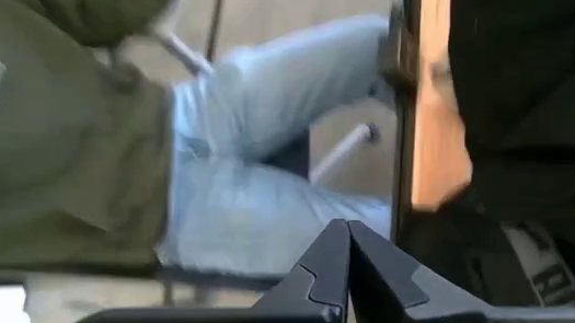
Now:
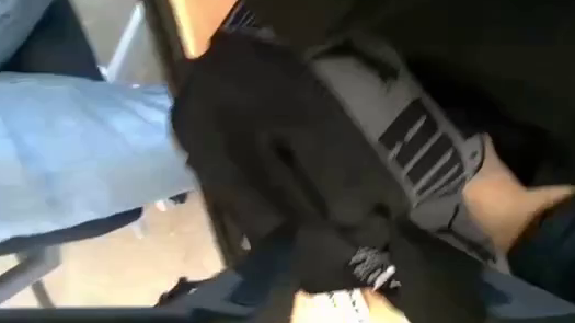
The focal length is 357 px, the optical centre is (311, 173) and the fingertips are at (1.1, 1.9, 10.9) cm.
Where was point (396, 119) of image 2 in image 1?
[544, 270]
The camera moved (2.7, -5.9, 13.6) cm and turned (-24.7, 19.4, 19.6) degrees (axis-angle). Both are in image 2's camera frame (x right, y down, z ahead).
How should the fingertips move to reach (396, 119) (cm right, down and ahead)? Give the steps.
In image 1: (544, 270)
Lens distortion: small
Corrected for the turn = (544, 270) rotated by (24.7, -19.4, -19.6) degrees = (393, 58)
Shift in y = 58 - 119 = -61 px
Pixels from centre = 58 - 173 = -115 px
Depth = (focal length × move down - pixels from centre × move ahead) / shift = (357 × (-5.9) - (-115) × 13.6) / (-61) = (-2106.3 - (-1564)) / (-61) = -542.3 / (-61) = 8.9 cm
Right of the camera = (x - centre x) × depth / focal length = (396 - 311) × 8.9 / 357 = 2.1 cm
Down from the camera = (y - centre y) × depth / focal length = (119 - 173) × 8.9 / 357 = -1.3 cm
From the fingertips = (right, down, depth) - fingertips = (2.1, -1.3, 8.9) - (1.1, 1.9, 10.9) = (1.0, -3.2, -2.0) cm
Between the fingers? no
